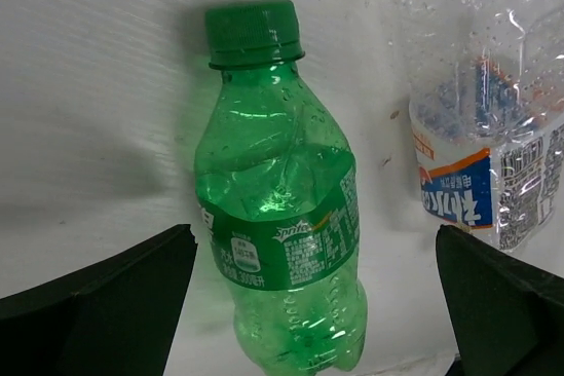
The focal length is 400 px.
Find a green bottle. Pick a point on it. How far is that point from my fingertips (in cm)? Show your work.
Where the fingertips would meet: pixel (313, 232), depth ≈ 14.9 cm
Green bottle: pixel (275, 166), depth ≈ 13.6 cm
Forward = object depth - fingertip depth = 13.6 - 14.9 = -1.3 cm
Right of the fingertips ≈ -1.2 cm
Down from the fingertips ≈ -2.4 cm
Straight-line distance = √(forward² + right² + down²) = √((-1.3)² + (-1.2)² + (-2.4)²) = 3.0 cm
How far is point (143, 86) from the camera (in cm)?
13.6
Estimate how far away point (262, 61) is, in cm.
12.6
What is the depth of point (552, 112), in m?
0.165
